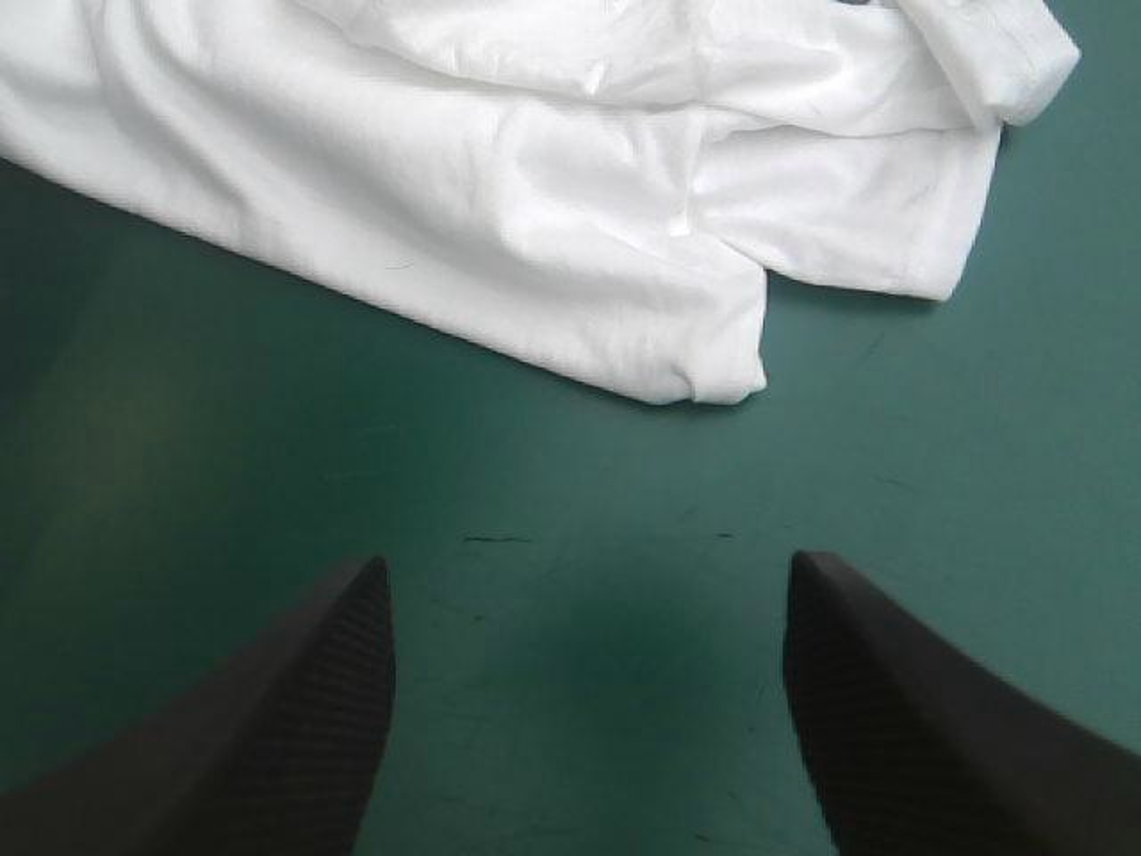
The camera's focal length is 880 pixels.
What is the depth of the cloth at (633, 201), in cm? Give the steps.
Actual size ≈ 30.6 cm
Endpoints: (104, 201), (985, 201)
Apparent size = 985 - 104 = 881 px
Depth = focal length × actual size / apparent size = 880 × 30.6 / 881 = 30.6 cm
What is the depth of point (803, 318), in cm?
30.2
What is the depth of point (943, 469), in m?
0.289
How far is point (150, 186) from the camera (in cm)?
31.1
